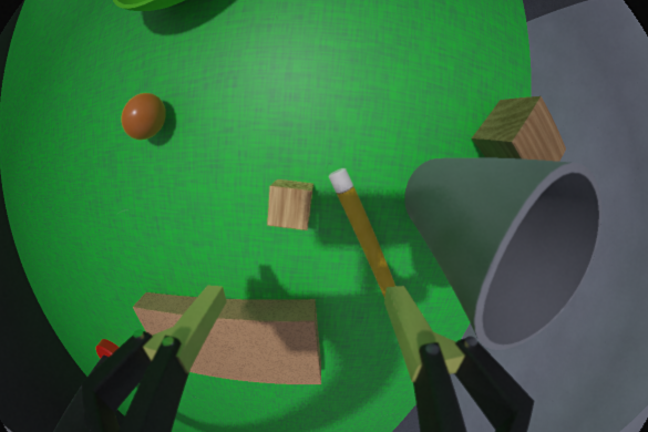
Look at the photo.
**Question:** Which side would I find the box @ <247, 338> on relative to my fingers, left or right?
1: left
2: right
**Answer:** 1

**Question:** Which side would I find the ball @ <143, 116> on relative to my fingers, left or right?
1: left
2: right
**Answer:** 1

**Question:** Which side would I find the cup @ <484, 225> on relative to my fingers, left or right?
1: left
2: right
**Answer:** 2

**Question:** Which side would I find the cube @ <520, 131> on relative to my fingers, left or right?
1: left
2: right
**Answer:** 2

